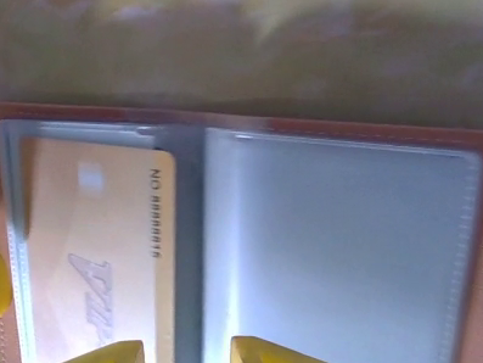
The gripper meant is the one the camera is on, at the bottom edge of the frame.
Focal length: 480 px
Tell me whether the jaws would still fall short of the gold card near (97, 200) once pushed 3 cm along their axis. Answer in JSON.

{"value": true}

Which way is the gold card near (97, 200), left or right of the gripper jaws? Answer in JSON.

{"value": "left"}

